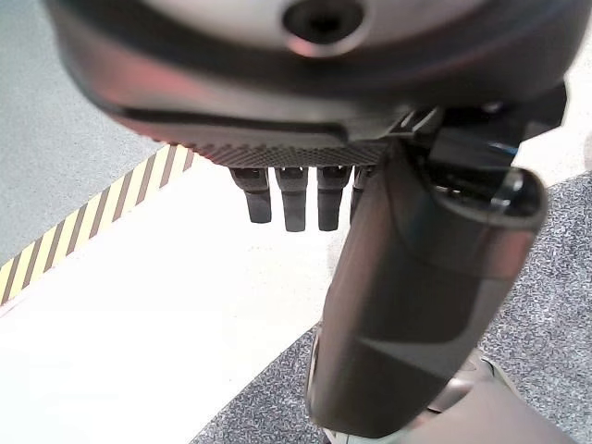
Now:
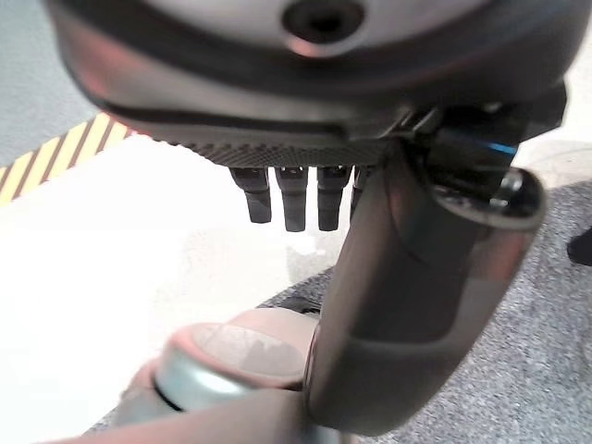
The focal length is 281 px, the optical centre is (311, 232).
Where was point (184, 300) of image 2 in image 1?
[260, 312]
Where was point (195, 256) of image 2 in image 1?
[265, 271]
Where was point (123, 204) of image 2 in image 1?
[192, 230]
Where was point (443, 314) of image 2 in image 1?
on the gripper
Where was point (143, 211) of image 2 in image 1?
[211, 234]
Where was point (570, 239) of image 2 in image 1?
out of view
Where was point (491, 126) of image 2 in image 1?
on the gripper
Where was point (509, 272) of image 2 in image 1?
on the gripper
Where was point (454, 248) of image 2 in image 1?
on the gripper
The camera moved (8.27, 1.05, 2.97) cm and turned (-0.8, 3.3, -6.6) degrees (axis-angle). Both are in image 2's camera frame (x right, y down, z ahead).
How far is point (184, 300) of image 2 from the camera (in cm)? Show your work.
Same point in image 1: (260, 312)
Lens distortion: small
With the camera's turn undone = (260, 312) rotated by (0.8, -3.3, 6.6) degrees = (235, 301)
Shift in x = 235 - 184 = 51 px
Pixels from centre = 235 - 311 = -76 px
Depth = (focal length * move right - pixels from centre * move ahead) / shift = (281 * 8.27 - (-76) * 2.97) / 51 = (2323.87 - (-225.72)) / 51 = 2549.59 / 51 = 50.0 cm
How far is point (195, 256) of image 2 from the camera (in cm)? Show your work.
Same point in image 1: (265, 271)
Lens distortion: small
With the camera's turn undone = (265, 271) rotated by (0.8, -3.3, 6.6) degrees = (244, 261)
Shift in x = 244 - 195 = 49 px
Pixels from centre = 244 - 311 = -67 px
Depth = (focal length * move right - pixels from centre * move ahead) / shift = (281 * 8.27 - (-67) * 2.97) / 49 = (2323.87 - (-198.99)) / 49 = 2522.86 / 49 = 51.5 cm
